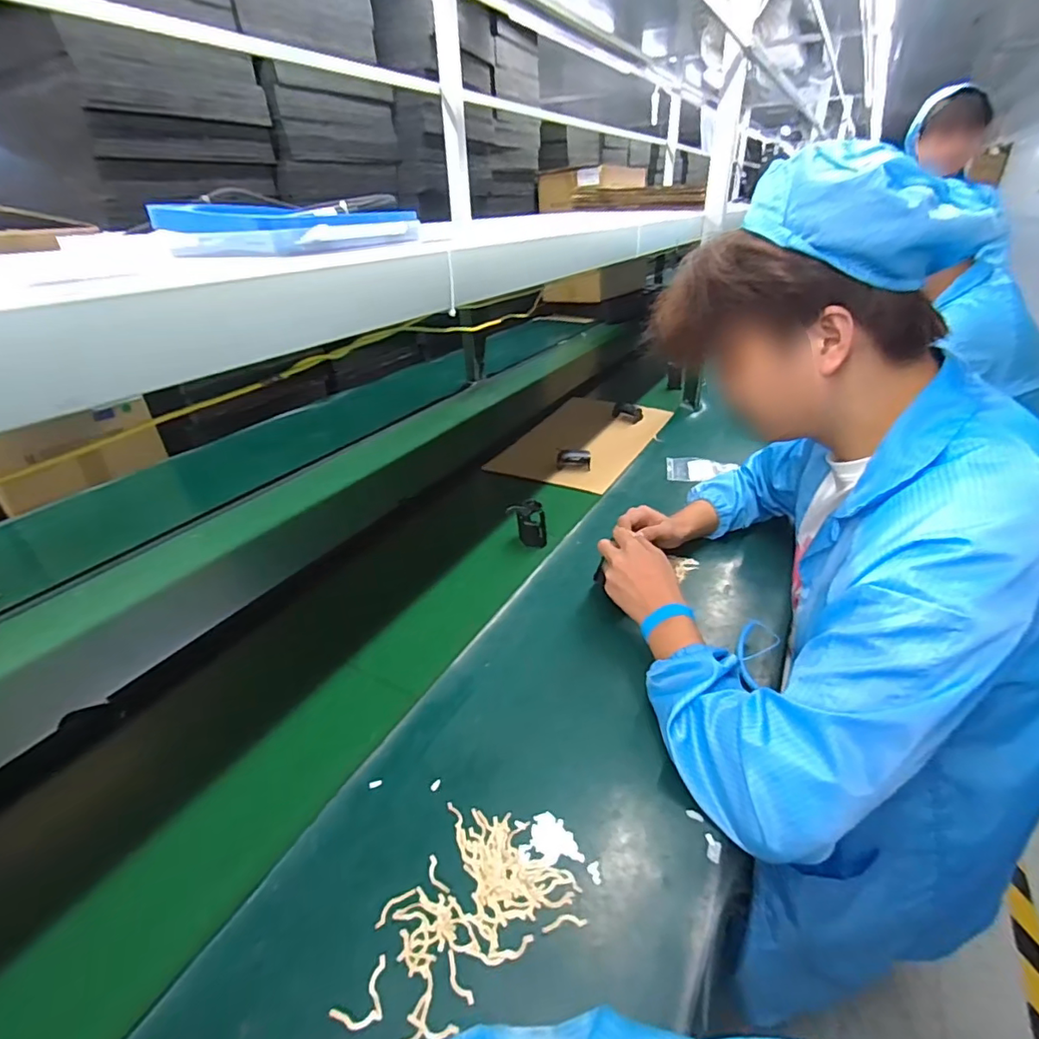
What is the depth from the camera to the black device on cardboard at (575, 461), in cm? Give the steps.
Edges: (556, 458), (591, 460)
True size parallel to the image plane ~ 7.5 cm
Size in pixels = sqrt((591 - 556)**2 + (460 - 458)**2) = 35 px
Focal length ~ 530 px
Depth = focal length * true size / size in pixels = 530 * 7.5 / 35 = 113.6 cm
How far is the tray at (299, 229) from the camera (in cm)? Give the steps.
Edges: (151, 229), (419, 229)
True size parallel to the image plane ~ 29.3 cm
Size in pixels = 419 - 151 = 268 px
Depth = focal length * true size / size in pixels = 530 * 29.3 / 268 = 57.9 cm
